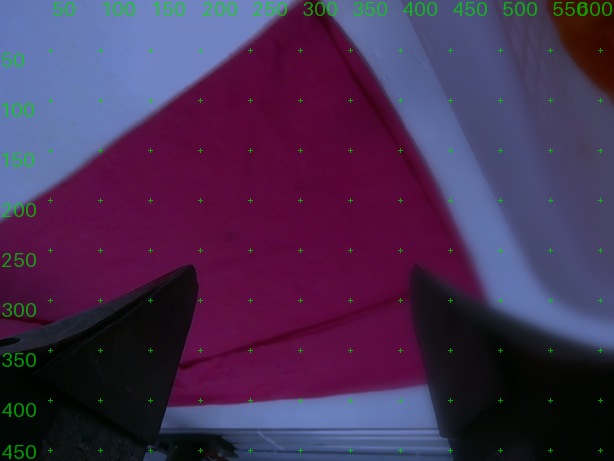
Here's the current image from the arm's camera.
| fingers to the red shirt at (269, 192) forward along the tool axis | 3.8 inches |
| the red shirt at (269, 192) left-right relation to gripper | left |
